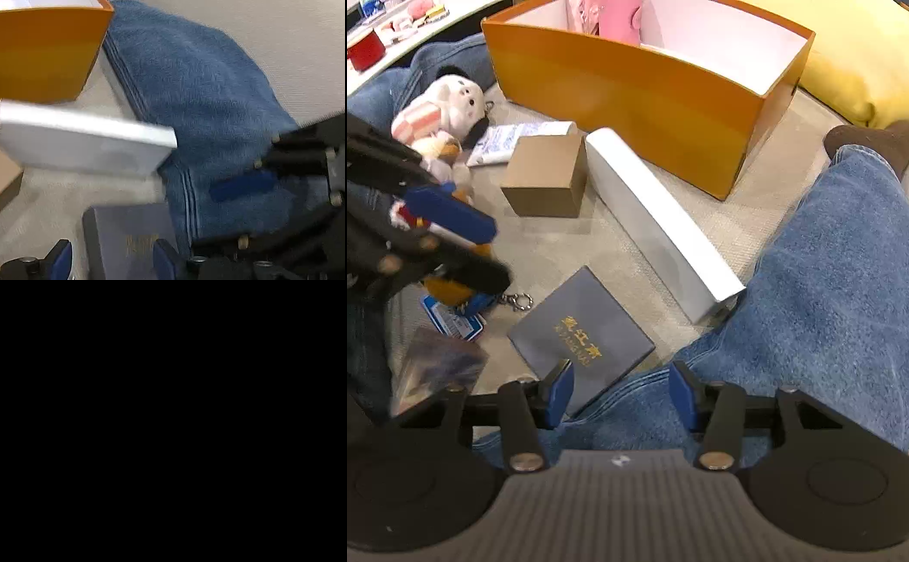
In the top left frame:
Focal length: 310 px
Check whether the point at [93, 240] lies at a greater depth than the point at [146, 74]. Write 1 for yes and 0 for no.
0
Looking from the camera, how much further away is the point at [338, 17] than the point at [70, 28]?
~11.1 cm
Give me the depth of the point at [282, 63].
~36.1 cm
